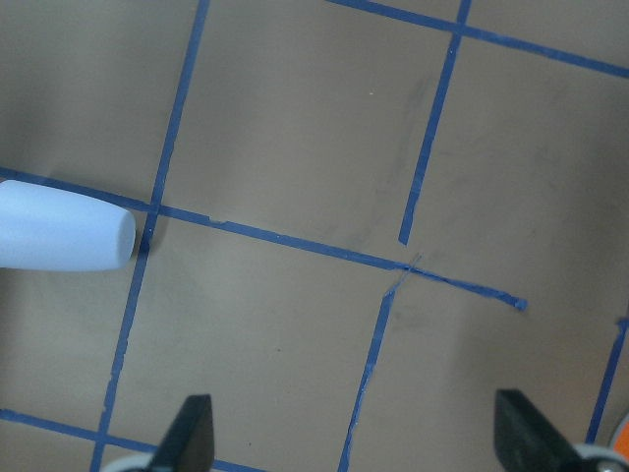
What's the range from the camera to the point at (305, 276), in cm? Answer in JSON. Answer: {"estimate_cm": 45.1}
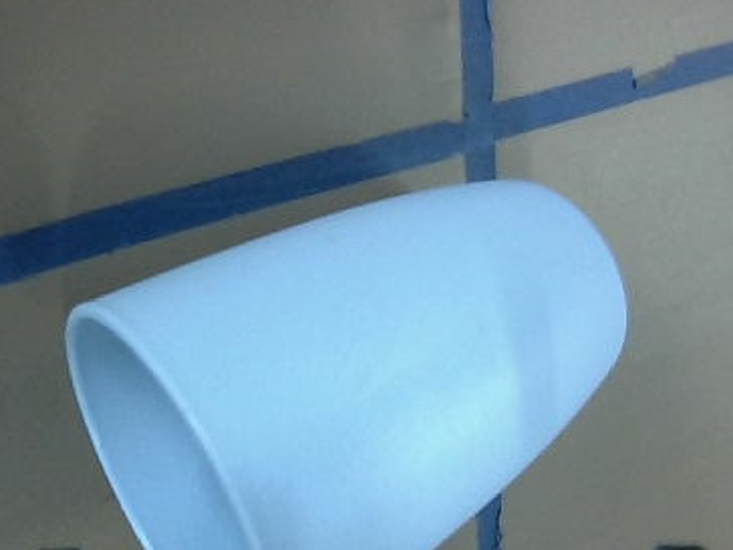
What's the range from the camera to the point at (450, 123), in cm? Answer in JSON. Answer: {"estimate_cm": 24.2}
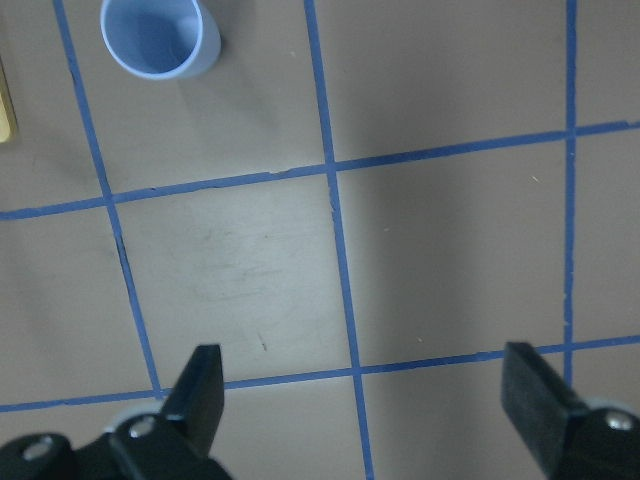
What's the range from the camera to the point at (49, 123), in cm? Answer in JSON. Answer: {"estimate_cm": 47.8}
